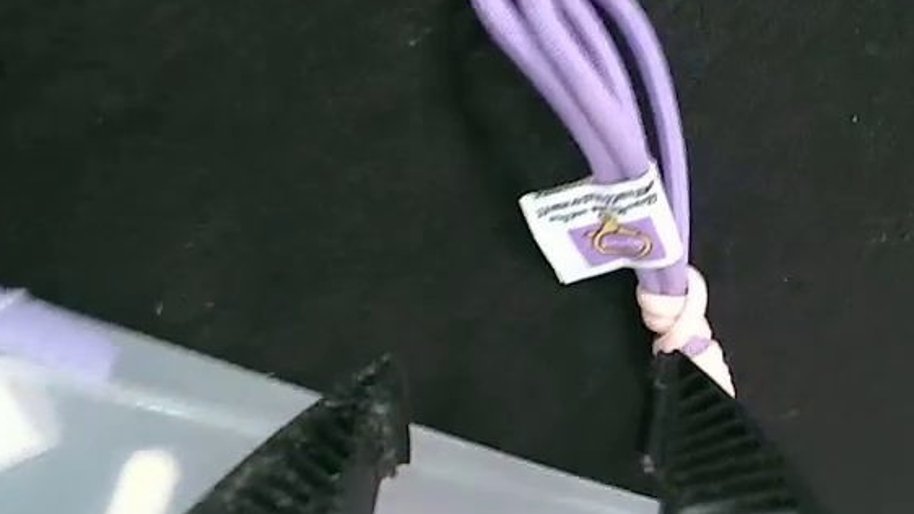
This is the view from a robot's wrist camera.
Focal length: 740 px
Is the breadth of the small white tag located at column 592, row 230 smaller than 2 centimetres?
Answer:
No.
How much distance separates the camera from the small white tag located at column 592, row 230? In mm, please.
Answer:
The camera is 171 millimetres from the small white tag located at column 592, row 230.
